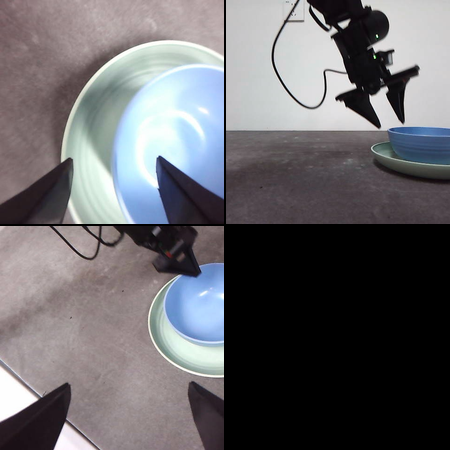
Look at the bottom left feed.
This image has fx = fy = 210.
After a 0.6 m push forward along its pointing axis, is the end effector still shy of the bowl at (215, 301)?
no
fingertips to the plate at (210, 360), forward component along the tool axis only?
0.183 m
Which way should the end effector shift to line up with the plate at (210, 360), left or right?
right
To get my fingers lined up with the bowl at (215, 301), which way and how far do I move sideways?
right by 0.147 m
